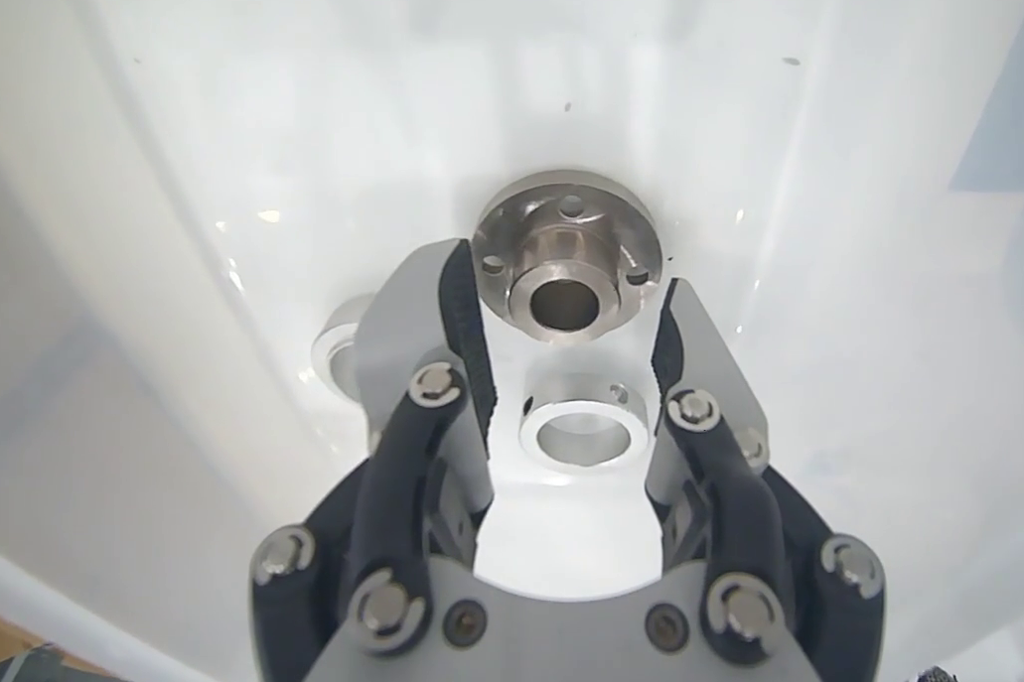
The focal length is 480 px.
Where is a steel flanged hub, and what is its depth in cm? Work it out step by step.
Pixel: (562, 266)
Edges: (548, 172), (586, 339)
Span in the image = sqrt((586 - 548)^2 + (339 - 172)^2) = 171 px
Real span ≈ 4.7 cm
Distance from the camera = focal length * real span / span in the image = 480 * 4.7 / 171 = 13.2 cm
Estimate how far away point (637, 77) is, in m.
0.11
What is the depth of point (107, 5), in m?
0.11
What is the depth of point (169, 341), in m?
0.18
